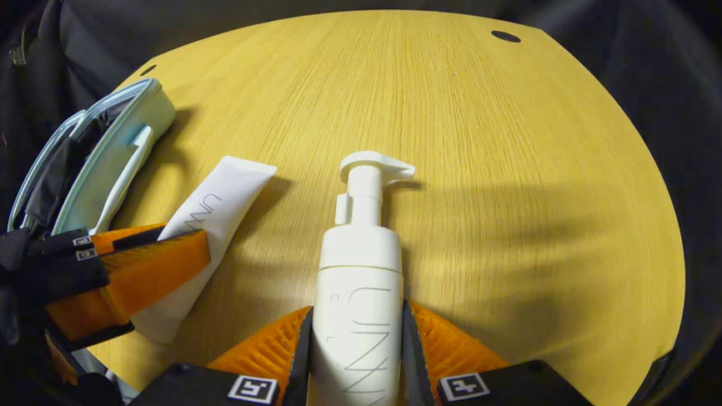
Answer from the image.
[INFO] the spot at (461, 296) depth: 15.2 centimeters.
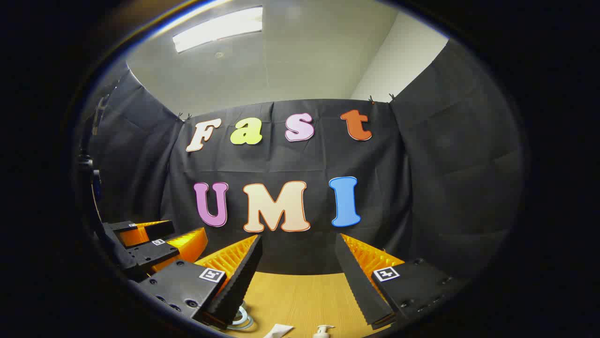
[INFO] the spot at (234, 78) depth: 187.5 centimeters.
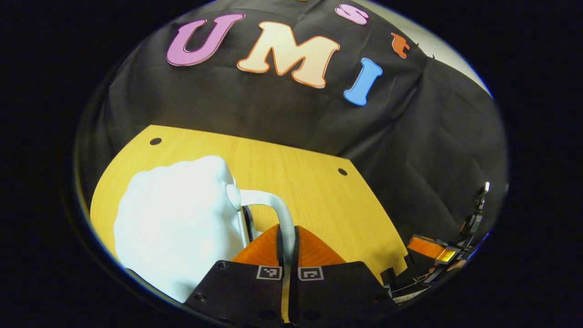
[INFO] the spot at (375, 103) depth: 58.9 centimeters.
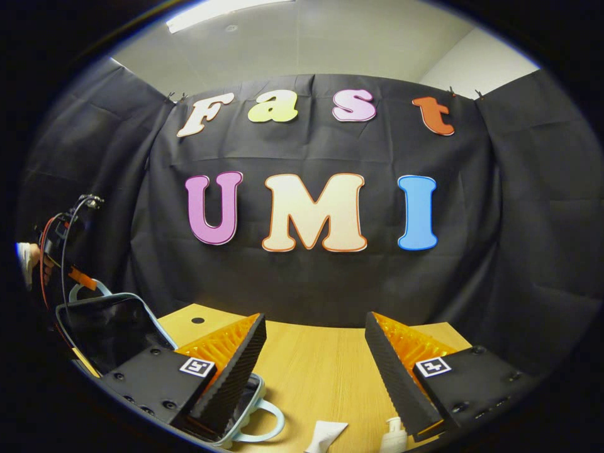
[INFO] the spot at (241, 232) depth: 74.1 centimeters.
